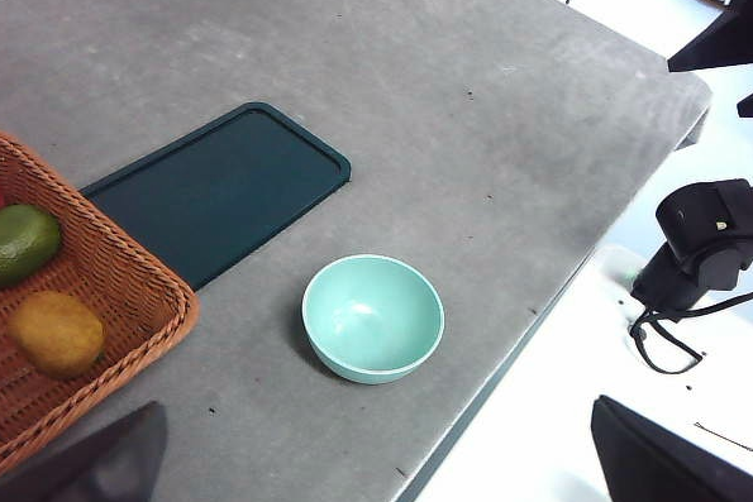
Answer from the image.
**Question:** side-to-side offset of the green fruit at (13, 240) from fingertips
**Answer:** 11.5 inches left.

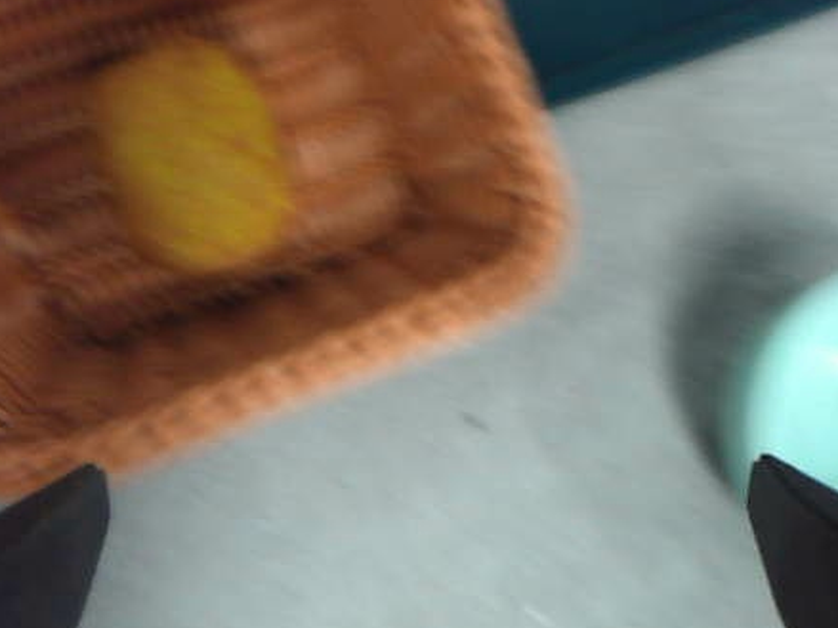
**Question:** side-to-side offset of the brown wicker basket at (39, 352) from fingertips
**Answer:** 4.8 inches left.

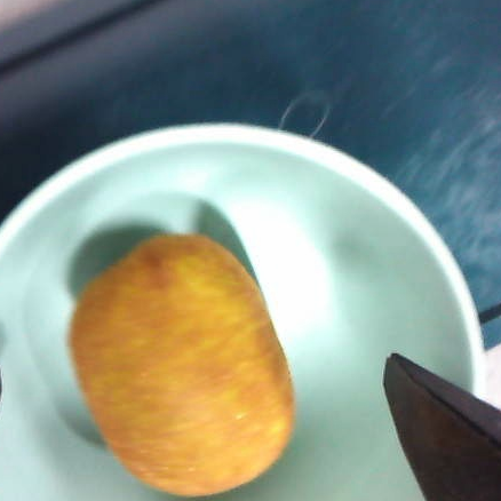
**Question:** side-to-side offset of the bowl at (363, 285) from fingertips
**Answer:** 2.1 inches right.

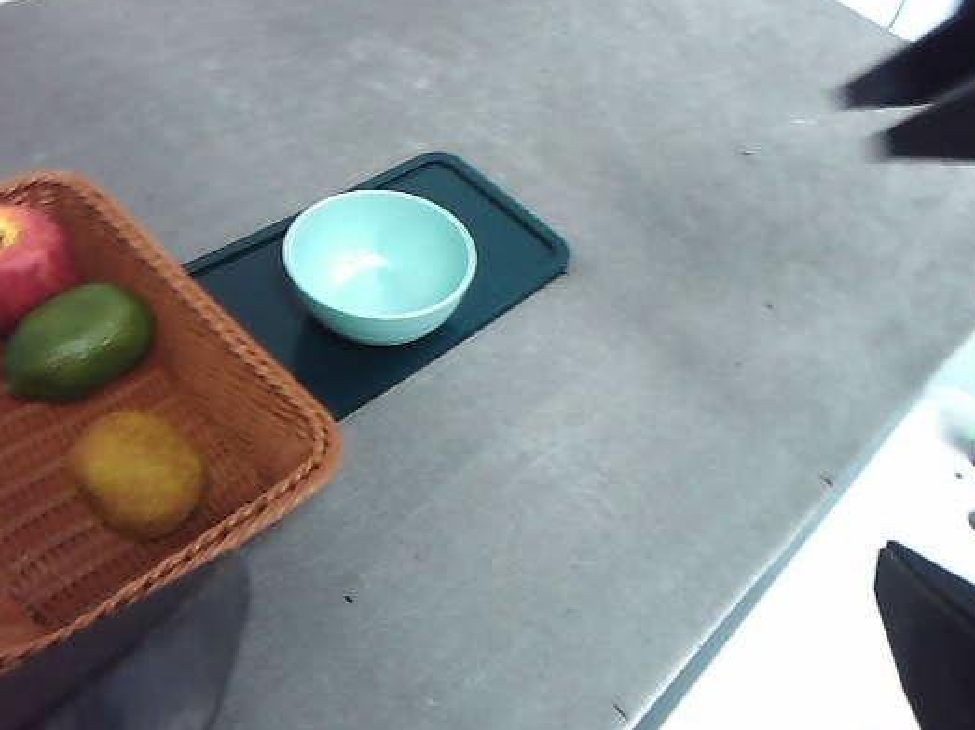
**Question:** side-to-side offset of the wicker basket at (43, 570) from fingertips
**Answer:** 10.5 inches left.

